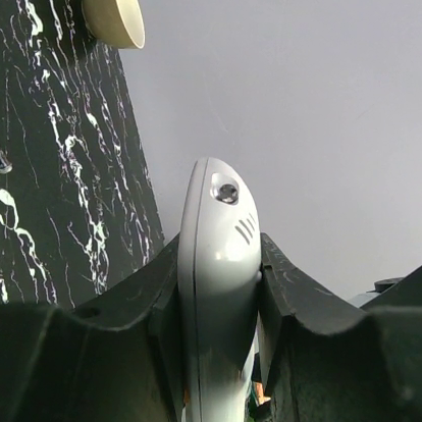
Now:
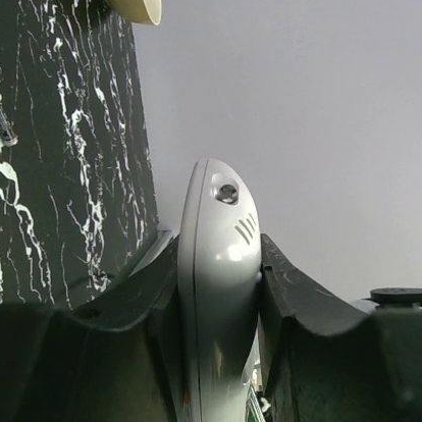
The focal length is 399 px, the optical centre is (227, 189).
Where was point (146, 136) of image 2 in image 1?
[143, 155]
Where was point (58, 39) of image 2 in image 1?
[45, 70]
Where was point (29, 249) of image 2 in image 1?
[32, 270]
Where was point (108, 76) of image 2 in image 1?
[99, 102]
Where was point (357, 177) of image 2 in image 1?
[354, 174]
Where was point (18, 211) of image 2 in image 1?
[19, 234]
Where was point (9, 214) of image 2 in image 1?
[10, 238]
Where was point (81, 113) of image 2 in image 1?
[74, 138]
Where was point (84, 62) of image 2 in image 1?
[73, 90]
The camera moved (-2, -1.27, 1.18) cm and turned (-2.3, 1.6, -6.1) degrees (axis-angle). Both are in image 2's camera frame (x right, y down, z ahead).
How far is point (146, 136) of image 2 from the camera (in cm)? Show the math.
Match in image 1: (143, 155)
Lens distortion: small
With the camera's turn undone = (143, 155) rotated by (2.3, -1.6, 6.1) degrees = (136, 129)
Parallax in x = 136 - 146 = -10 px
Pixels from centre = 136 - 227 = -91 px
Depth = (focal length · move right - pixels from centre · move ahead) / parallax = (399 · (-2) - (-91) · 1.18) / (-10) = (-798 - (-107.38)) / (-10) = -690.62 / (-10) = 69.1 cm
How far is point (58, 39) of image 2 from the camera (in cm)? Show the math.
Match in image 1: (45, 70)
Lens distortion: small
With the camera's turn undone = (45, 70) rotated by (2.3, -1.6, 6.1) degrees = (44, 31)
Parallax in x = 44 - 58 = -14 px
Pixels from centre = 44 - 227 = -183 px
Depth = (focal length · move right - pixels from centre · move ahead) / parallax = (399 · (-2) - (-183) · 1.18) / (-14) = (-798 - (-215.94)) / (-14) = -582.06 / (-14) = 41.6 cm
